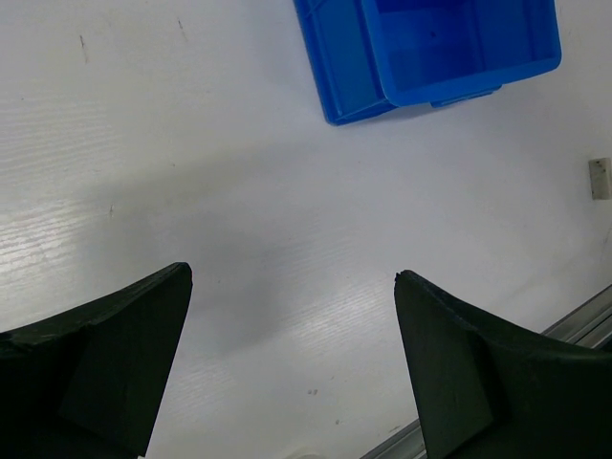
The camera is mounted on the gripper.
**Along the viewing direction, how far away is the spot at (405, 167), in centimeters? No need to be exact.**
35 centimeters

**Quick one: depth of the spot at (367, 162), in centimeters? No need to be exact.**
33 centimeters

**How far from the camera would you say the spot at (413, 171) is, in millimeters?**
355 millimeters

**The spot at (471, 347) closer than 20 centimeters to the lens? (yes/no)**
yes

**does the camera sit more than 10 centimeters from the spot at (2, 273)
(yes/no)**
yes

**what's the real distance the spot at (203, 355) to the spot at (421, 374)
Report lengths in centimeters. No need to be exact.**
20 centimeters

